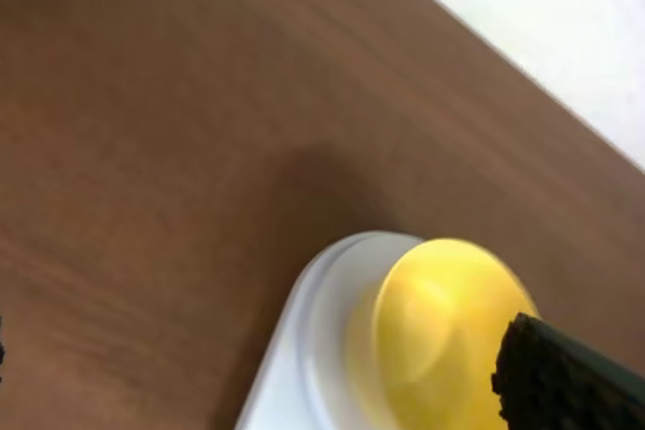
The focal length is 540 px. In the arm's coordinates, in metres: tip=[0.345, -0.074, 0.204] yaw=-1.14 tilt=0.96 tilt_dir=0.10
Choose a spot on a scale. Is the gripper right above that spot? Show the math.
Scale: at (303, 414)
Going straight down, the gripper lands at: (73, 376)
Error right in the picture ≈ 0.120 m
Error up in the picture ≈ -0.018 m
Picture right, in the arm's axes = (cos(yaw), sin(yaw)) = (cos(-1.14), sin(-1.14)) = (0.418, -0.909)
Picture up, in the arm's axes = (-sin(yaw), cos(yaw)) = (0.909, 0.418)
Move = error right × picture right + error up × picture up = 0.120 × (0.418, -0.909) + (-0.018) × (0.909, 0.418) = (0.034, -0.117) m
Goal = tip + move = (0.345, -0.074) + (0.034, -0.117) = (0.379, -0.191) m
Length of the move = √(0.034² + (-0.117)²) = 0.122 m
Lined up (within 0.02 m)? 0.122 ≥ 0.02, so no
